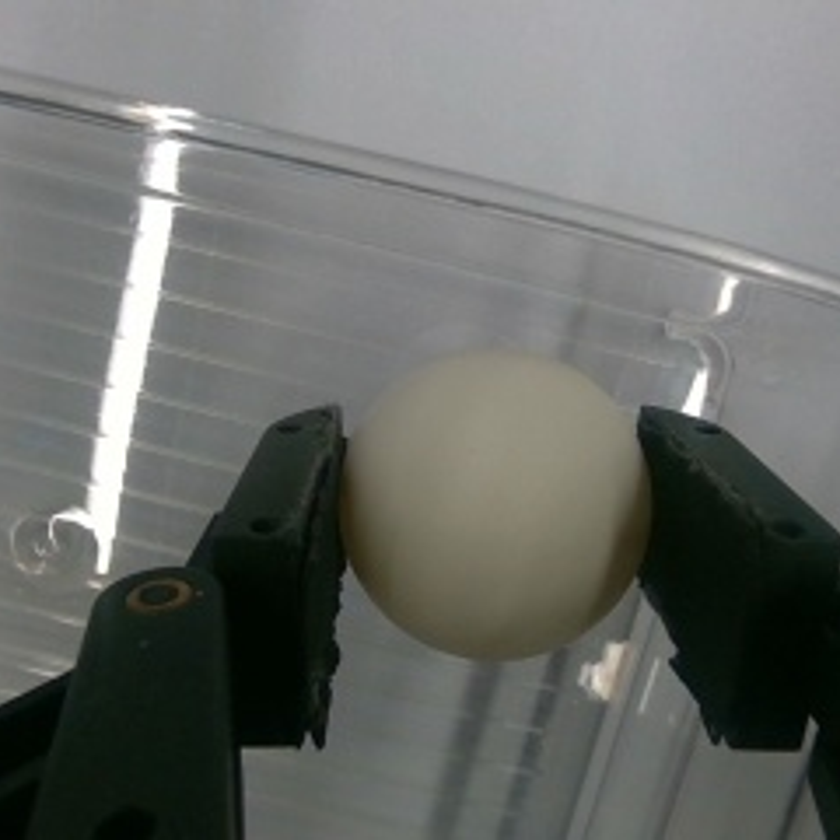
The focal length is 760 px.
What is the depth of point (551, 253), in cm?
15.4
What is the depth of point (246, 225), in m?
0.153
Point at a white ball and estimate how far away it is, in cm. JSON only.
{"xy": [498, 481], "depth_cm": 7.6}
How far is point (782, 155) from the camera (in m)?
0.149
